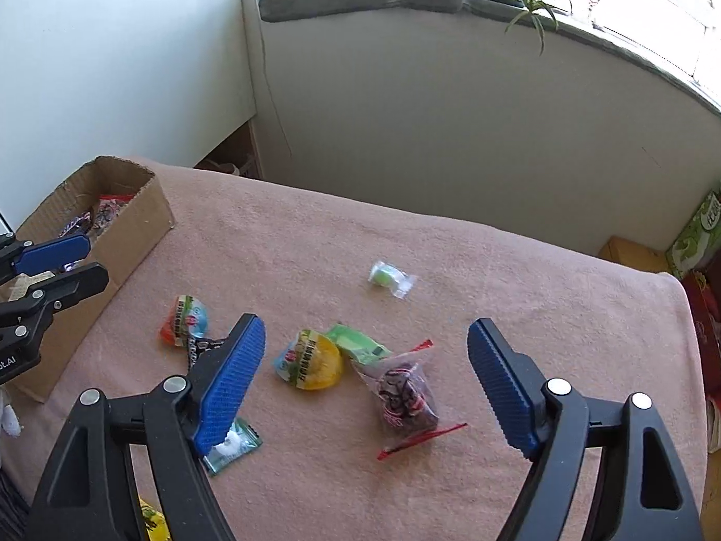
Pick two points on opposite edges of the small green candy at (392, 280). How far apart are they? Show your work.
Real size ≈ 3.5 cm
Opposite edges: (371, 269), (410, 289)
Apparent size = √((410 − 371)² + (289 − 269)²) = 44 px
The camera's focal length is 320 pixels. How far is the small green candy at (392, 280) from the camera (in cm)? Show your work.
Distance = focal length × real size / apparent size = 320 × 3.5 / 44 = 25.5 cm
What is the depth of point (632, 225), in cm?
58.8
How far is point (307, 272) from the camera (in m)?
0.263
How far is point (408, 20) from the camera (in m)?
0.483
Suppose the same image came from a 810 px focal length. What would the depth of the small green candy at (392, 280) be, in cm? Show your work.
Distance = focal length × real size / apparent size = 810 × 3.5 / 44 = 64.4 cm
